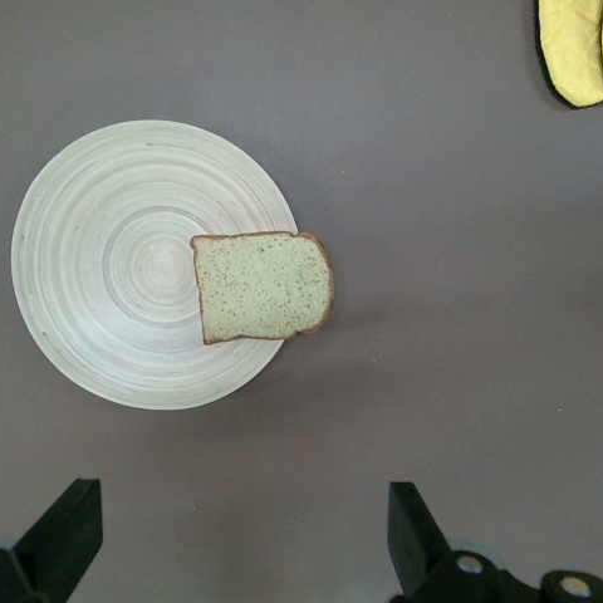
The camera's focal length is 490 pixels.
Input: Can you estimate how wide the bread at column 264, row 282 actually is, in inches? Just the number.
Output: 5.6
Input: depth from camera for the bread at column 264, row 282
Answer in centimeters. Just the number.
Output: 49.4
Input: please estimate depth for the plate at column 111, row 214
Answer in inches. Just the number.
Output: 20.2
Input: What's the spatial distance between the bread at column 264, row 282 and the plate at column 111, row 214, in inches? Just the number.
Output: 7.0
